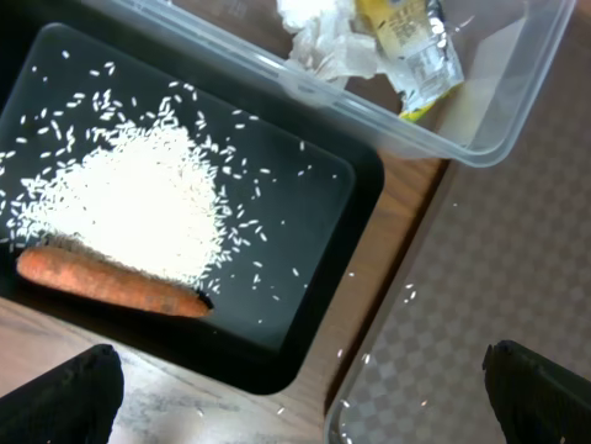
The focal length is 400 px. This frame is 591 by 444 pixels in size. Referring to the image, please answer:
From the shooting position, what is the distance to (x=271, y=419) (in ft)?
1.026

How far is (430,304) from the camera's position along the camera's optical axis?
320 millimetres

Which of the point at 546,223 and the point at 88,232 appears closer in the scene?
the point at 88,232

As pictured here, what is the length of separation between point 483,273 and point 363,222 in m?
0.117

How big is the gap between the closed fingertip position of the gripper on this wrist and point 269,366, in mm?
219

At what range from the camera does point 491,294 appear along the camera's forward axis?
32.6 cm

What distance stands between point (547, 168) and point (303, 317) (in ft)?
0.771

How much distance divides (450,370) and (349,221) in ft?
0.496

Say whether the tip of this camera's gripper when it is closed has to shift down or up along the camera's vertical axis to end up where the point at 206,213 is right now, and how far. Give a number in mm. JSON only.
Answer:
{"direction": "up", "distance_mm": 40}

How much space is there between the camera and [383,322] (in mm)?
316

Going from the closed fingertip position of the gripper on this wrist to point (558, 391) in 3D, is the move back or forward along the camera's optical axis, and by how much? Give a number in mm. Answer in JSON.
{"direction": "back", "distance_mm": 28}

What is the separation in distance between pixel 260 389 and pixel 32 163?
22.4cm

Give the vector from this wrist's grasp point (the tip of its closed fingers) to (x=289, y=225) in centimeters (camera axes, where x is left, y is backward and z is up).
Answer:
(0.4, -21.0, 3.2)

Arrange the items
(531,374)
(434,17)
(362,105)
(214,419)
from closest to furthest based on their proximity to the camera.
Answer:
(531,374) < (362,105) < (434,17) < (214,419)

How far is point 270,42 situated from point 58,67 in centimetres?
15.1

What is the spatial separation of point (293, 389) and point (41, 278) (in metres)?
0.197

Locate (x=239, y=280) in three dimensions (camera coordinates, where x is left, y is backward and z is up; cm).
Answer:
(4.2, -30.2, -4.4)

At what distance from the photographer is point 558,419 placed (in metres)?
0.066

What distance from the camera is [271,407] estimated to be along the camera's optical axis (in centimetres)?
31.2

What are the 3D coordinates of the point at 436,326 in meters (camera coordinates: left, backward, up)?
(-0.114, -0.321, -0.084)

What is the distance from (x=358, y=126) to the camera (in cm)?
25.1

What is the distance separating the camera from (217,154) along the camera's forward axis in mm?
296

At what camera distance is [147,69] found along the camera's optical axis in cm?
28.7

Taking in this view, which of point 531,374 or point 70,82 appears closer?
point 531,374

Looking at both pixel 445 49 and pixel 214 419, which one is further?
pixel 214 419

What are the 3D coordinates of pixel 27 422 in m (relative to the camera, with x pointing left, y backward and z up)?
(0.043, -0.064, -0.032)

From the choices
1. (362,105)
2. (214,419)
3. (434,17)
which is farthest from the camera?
(214,419)
